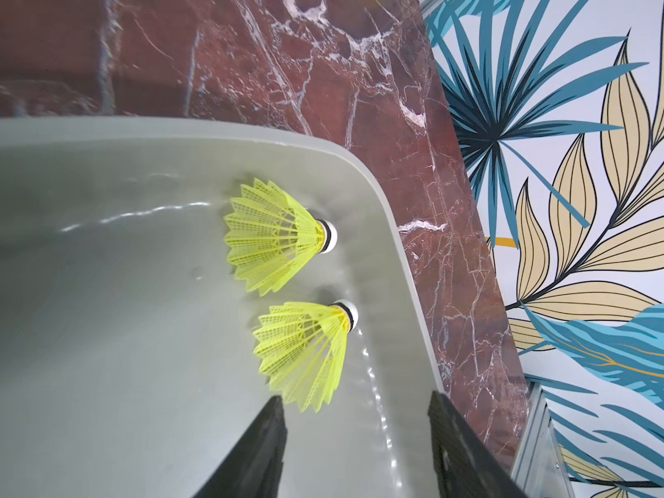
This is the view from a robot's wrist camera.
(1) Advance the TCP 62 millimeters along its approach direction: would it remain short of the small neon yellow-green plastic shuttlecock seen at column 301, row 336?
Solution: yep
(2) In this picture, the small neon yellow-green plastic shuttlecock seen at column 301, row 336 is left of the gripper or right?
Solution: left
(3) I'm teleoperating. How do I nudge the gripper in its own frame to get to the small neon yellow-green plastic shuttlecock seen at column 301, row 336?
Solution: left: 42 millimeters, down: 63 millimeters, forward: 98 millimeters
